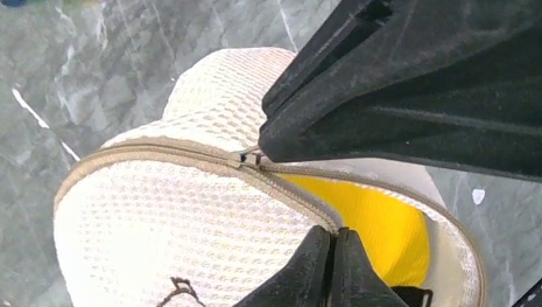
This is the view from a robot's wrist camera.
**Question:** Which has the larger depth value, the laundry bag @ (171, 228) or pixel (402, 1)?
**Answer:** the laundry bag @ (171, 228)

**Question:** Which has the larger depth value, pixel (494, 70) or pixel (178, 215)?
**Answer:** pixel (178, 215)

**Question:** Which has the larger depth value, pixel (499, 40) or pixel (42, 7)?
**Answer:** pixel (42, 7)

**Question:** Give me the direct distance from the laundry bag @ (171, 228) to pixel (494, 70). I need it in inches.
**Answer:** 4.7 in

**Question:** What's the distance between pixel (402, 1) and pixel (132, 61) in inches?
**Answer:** 10.3 in

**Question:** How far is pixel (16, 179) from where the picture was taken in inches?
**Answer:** 13.2 in

